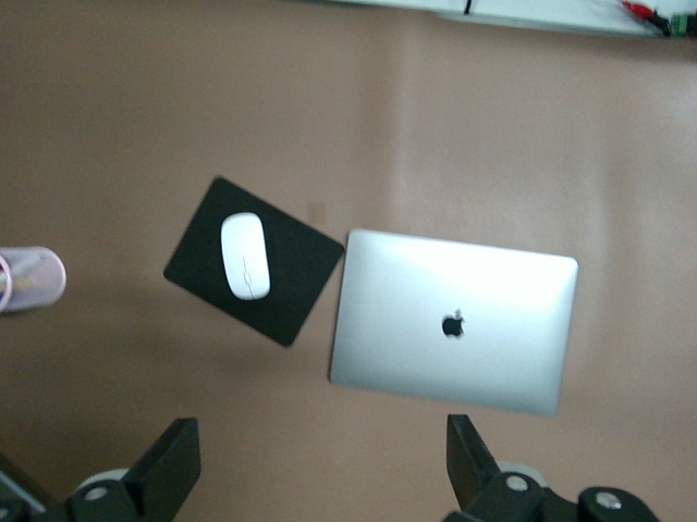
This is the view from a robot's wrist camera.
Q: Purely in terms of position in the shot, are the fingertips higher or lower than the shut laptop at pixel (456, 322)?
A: lower
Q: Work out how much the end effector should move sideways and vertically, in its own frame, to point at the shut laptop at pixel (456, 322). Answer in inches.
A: 5.9 inches right, 1.9 inches down
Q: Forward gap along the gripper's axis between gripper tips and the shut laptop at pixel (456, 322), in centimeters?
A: approx. 39.5 centimeters
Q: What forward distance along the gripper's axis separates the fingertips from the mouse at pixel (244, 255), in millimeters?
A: approx. 398 millimeters
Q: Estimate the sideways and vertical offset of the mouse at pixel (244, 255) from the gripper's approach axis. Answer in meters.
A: 0.132 meters left, 0.041 meters up
